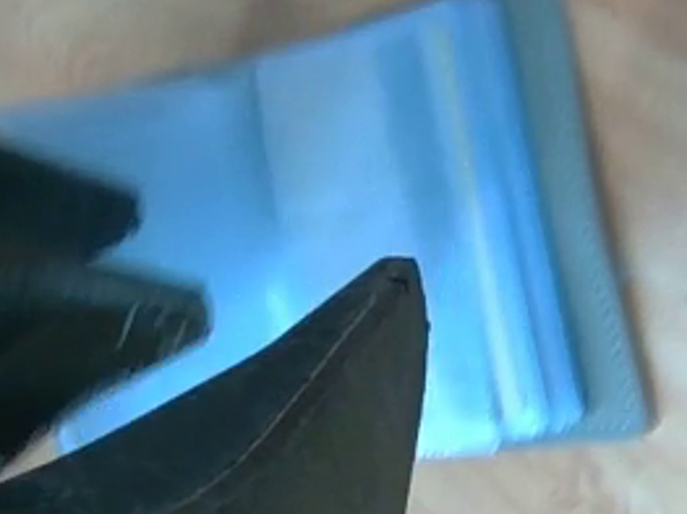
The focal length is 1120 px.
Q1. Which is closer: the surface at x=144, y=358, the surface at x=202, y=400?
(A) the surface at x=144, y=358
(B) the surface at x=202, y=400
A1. B

